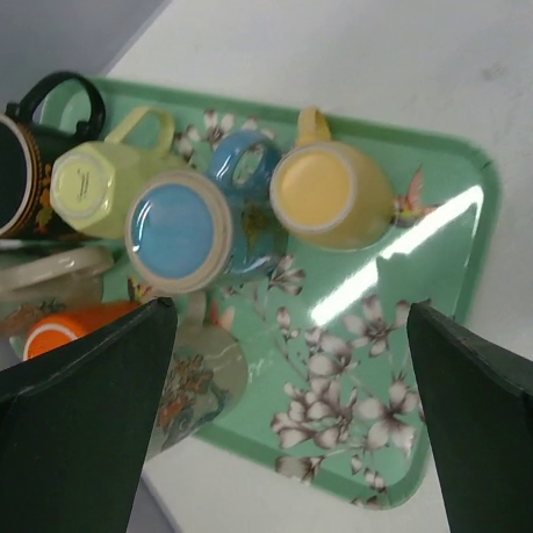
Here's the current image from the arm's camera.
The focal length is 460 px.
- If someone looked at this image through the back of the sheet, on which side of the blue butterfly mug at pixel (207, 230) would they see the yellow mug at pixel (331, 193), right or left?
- left
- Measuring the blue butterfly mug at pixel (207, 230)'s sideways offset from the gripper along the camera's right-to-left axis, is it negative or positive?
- positive
